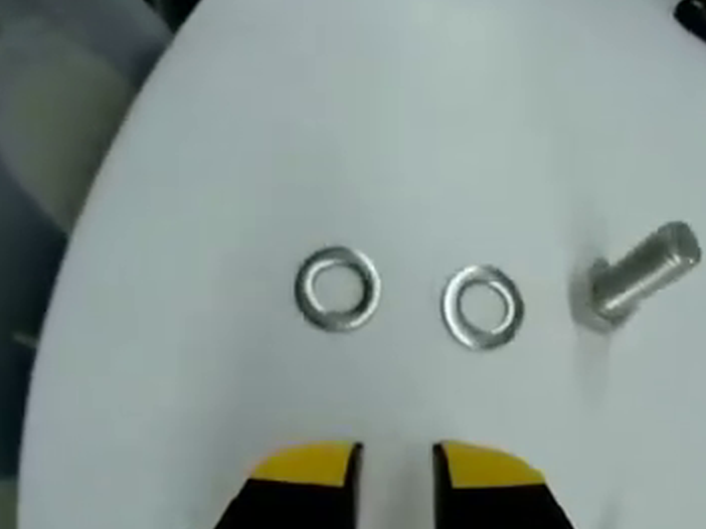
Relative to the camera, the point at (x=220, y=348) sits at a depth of 0.17 m.
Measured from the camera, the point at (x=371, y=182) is 0.19 m away.
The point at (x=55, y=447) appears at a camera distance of 0.15 m.
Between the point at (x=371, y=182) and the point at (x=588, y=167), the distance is 0.12 m.
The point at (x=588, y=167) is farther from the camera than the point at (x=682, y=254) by 0.09 m.
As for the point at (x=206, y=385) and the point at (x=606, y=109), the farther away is the point at (x=606, y=109).
